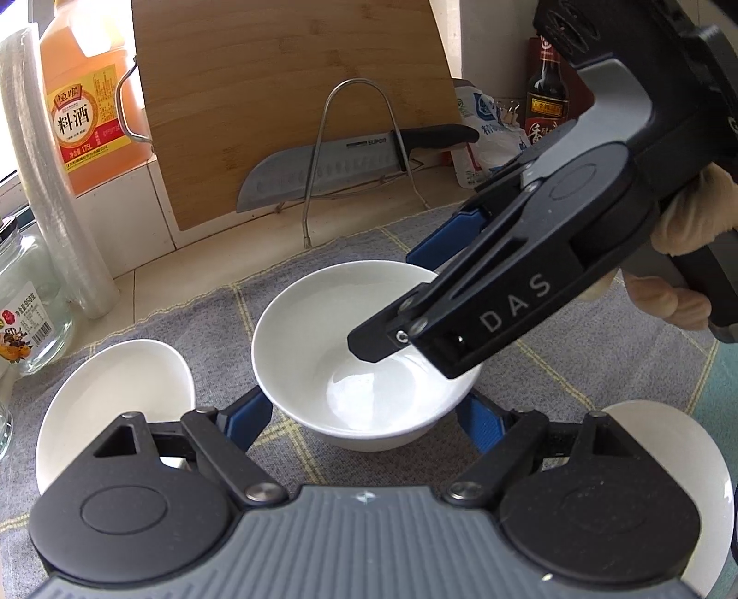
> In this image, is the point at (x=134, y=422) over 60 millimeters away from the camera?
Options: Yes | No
Yes
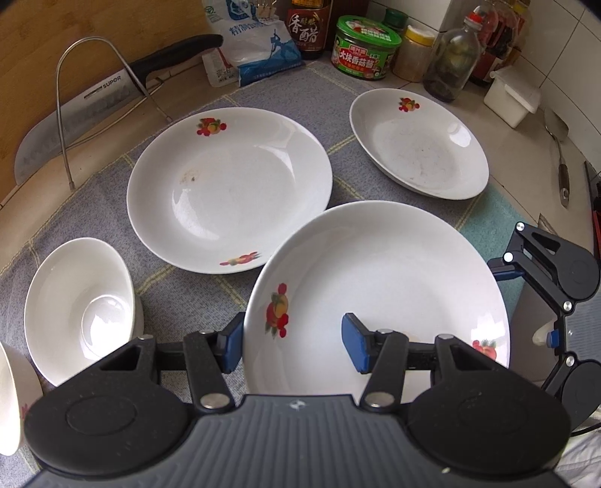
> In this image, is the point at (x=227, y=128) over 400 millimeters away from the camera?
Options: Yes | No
No
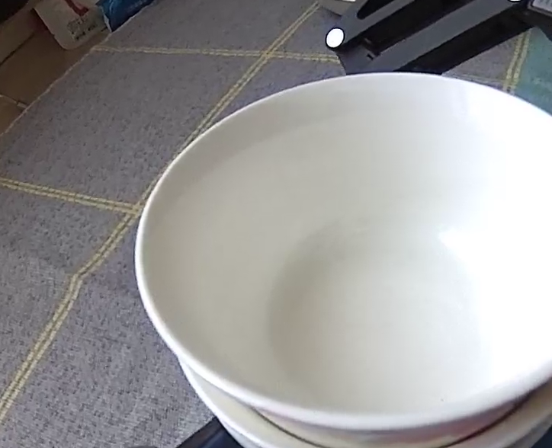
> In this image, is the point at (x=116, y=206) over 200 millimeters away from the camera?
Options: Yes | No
Yes
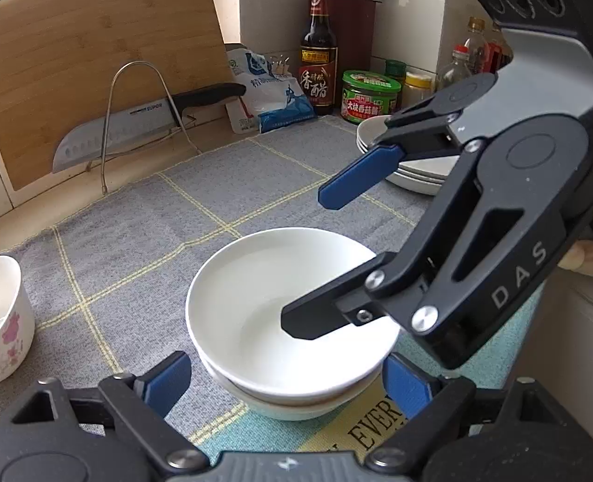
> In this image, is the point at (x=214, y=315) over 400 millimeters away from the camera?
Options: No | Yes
No
